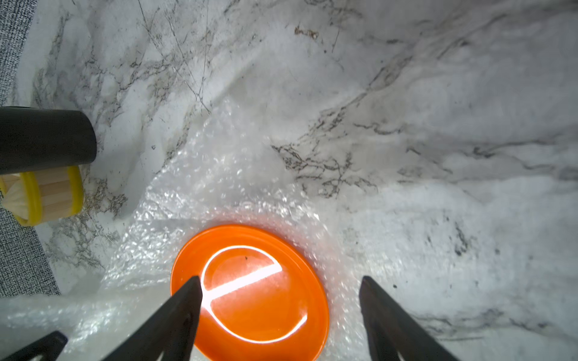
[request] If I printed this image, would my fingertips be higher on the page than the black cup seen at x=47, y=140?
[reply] no
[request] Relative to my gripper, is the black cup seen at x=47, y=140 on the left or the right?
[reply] left
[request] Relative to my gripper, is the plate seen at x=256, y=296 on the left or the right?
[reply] left
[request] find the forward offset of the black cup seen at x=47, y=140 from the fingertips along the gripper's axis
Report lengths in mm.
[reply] approx. 192 mm
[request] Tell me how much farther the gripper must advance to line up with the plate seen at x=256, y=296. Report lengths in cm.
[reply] approx. 6.6 cm
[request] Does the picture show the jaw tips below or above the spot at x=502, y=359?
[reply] above
